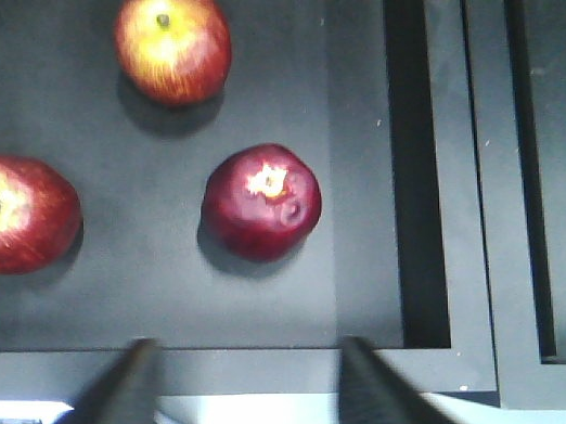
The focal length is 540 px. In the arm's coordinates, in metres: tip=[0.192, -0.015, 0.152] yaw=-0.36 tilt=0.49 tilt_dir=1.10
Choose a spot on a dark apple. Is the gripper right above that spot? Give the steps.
Dark apple: at (13, 216)
Where the gripper would land: (220, 329)
Gap right in the image ~ -0.116 m
Gap up in the image ~ 0.062 m
Image right, in the arm's axes = (cos(yaw), sin(yaw)) = (cos(-0.36), sin(-0.36)) = (0.936, -0.352)
Image up, in the arm's axes = (-sin(yaw), cos(yaw)) = (0.352, 0.936)
Move = gap right * image right + gap up * image up = -0.116 * (0.936, -0.352) + 0.062 * (0.352, 0.936) = (-0.087, 0.099) m
Target = tip + move = (0.192, -0.015) + (-0.087, 0.099) = (0.105, 0.084) m
Distance to move = sqrt((-0.087)**2 + 0.099**2) = 0.132 m
Lined up (within 0.02 m)? 0.132 >= 0.02, so no
